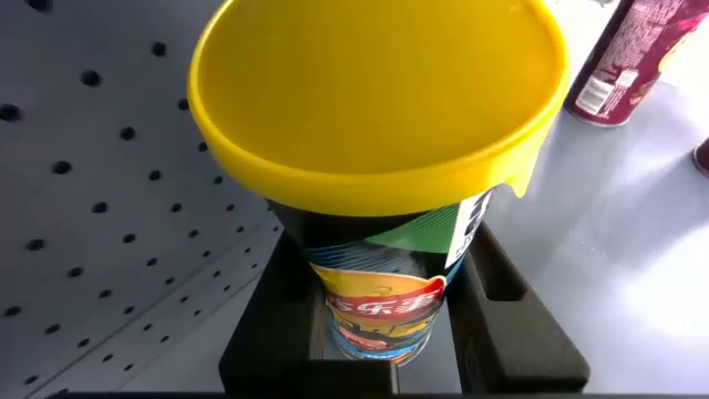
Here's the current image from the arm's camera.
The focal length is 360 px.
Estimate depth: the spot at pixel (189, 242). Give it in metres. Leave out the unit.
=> 0.204
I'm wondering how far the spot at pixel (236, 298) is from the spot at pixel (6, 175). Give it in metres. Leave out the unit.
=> 0.174
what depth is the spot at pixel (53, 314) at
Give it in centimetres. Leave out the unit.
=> 16.5
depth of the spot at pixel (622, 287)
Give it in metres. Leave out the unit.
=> 0.266
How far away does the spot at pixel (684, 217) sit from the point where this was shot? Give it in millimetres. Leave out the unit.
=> 305
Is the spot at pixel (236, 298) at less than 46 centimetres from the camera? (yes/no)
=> Yes.
